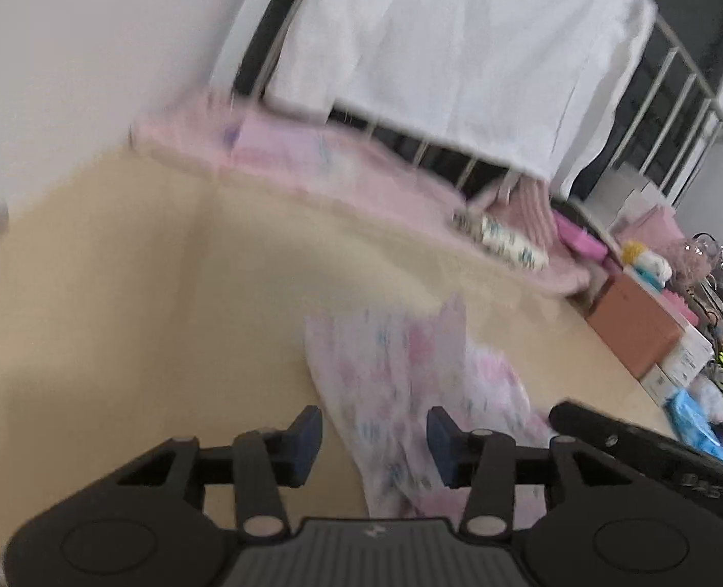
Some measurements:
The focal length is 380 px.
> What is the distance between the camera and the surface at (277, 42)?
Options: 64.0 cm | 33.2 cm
64.0 cm
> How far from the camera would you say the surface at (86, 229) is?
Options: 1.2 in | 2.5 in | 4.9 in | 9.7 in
9.7 in
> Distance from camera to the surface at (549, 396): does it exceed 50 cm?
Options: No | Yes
No
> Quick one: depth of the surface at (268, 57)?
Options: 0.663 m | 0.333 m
0.663 m
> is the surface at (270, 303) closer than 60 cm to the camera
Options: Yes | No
Yes
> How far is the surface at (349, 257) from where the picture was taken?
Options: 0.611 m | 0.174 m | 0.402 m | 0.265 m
0.402 m
